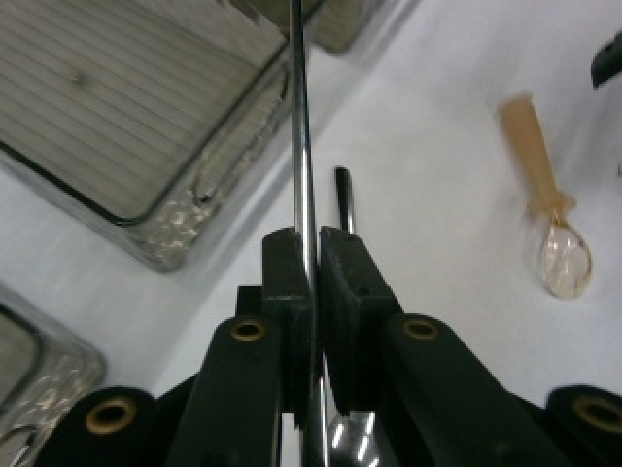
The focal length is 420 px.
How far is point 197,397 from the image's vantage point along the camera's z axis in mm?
54

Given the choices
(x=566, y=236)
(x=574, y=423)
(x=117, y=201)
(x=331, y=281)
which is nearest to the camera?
(x=574, y=423)

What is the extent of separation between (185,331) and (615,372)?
0.754 ft

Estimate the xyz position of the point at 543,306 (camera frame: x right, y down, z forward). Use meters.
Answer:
(0.129, 0.041, 0.247)

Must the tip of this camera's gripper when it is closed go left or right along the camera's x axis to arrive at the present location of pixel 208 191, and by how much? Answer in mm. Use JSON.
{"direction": "left", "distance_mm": 51}

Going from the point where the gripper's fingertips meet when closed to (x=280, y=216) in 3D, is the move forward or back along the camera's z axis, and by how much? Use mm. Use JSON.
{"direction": "forward", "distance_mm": 133}

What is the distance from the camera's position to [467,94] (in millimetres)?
294

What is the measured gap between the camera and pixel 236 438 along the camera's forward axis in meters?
0.049

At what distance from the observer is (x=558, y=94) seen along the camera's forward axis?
303mm

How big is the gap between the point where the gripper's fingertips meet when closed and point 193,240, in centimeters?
13.1

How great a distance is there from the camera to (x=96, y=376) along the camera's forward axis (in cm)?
19.8

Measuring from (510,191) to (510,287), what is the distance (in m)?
0.061

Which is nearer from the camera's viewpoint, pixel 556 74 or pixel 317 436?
pixel 317 436

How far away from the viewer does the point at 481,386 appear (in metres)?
0.059

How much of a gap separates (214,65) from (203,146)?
133 millimetres

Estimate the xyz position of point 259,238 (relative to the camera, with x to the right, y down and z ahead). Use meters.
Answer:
(-0.030, 0.003, 0.241)

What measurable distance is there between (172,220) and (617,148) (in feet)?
0.941

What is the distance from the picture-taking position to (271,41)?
0.286m

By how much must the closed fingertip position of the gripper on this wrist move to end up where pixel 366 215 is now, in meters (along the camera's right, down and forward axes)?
(0.033, -0.019, 0.140)

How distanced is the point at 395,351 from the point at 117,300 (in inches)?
7.59

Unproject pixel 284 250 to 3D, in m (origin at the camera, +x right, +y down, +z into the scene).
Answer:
(-0.006, 0.003, 0.089)

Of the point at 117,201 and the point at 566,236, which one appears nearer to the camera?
the point at 117,201

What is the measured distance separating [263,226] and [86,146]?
0.391 ft

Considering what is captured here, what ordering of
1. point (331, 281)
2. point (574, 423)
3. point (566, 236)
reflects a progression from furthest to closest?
1. point (566, 236)
2. point (331, 281)
3. point (574, 423)

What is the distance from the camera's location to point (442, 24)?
0.314 metres

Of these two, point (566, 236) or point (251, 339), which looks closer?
point (251, 339)

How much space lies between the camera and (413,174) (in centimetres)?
26.8
